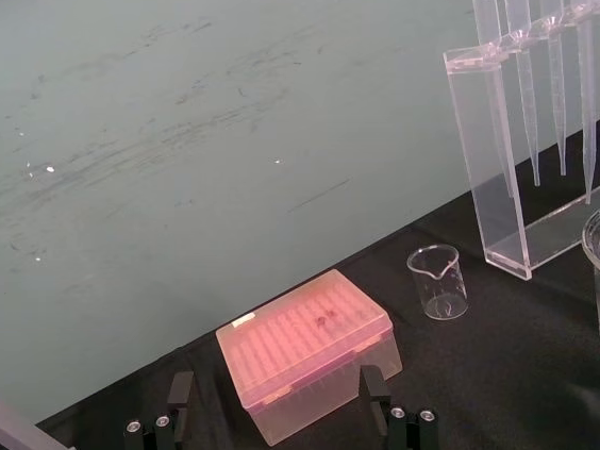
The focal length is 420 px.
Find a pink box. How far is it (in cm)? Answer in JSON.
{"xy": [296, 352], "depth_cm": 29.3}
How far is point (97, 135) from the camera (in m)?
0.573
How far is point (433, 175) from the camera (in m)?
0.762
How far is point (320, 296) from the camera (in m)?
0.335
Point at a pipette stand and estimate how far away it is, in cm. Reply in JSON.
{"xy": [516, 246], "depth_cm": 31.7}
